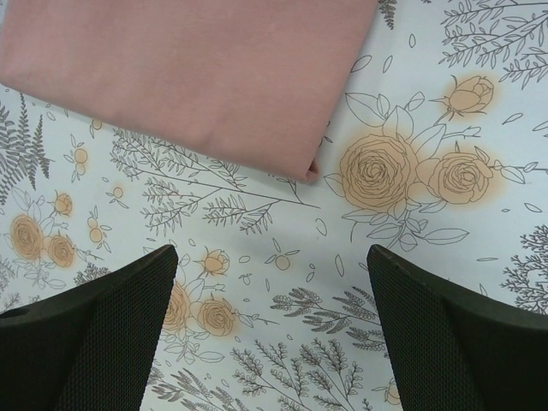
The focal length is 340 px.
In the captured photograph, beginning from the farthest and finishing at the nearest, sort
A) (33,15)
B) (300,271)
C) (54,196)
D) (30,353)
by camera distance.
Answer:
(54,196) → (33,15) → (300,271) → (30,353)

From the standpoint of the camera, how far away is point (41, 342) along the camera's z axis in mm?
64

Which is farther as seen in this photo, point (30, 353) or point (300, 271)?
point (300, 271)

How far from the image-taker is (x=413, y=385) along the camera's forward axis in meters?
0.101

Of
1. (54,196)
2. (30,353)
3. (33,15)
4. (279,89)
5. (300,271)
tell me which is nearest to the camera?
(30,353)

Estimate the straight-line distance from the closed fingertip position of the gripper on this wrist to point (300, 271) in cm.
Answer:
6.0

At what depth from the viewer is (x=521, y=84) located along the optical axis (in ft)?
0.504

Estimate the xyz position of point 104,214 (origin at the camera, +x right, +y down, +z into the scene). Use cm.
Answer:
(-12.7, 0.4, 25.0)

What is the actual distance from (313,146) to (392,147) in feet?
0.143

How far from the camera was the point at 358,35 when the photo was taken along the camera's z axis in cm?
16.0

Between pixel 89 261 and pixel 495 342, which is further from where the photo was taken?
pixel 89 261

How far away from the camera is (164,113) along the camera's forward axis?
196 mm

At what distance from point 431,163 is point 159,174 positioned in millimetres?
169

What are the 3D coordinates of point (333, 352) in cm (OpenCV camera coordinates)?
(3.6, 8.7, 20.3)

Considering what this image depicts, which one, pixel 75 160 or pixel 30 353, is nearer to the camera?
pixel 30 353

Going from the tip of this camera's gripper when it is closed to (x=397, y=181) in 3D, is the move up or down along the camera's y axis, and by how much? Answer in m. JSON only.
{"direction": "up", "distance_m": 0.034}

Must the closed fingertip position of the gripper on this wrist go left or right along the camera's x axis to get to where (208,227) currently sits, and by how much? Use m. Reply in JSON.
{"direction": "left", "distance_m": 0.042}

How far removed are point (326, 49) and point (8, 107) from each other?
26.4 cm

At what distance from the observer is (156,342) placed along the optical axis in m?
0.123

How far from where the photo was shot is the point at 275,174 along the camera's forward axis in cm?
18.0

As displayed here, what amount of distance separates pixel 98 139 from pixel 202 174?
0.089 m

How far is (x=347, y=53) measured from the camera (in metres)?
0.161

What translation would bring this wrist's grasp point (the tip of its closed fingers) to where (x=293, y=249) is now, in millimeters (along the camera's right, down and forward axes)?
(13, 5, 54)

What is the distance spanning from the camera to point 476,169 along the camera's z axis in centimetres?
16.4

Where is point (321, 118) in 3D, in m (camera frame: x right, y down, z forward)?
(0.023, -0.044, 0.164)

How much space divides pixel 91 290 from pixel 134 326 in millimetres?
20

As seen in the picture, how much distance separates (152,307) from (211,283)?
0.108 metres
